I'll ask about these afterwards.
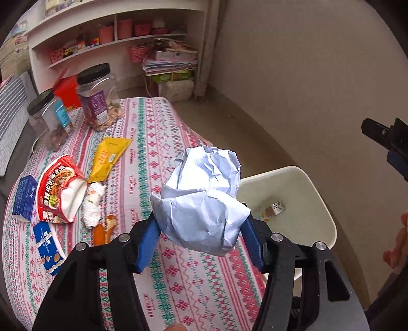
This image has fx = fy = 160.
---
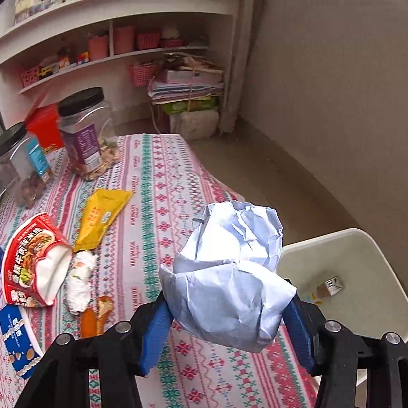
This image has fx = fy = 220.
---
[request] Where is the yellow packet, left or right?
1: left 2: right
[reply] 1
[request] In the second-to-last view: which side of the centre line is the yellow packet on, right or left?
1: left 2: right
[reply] 1
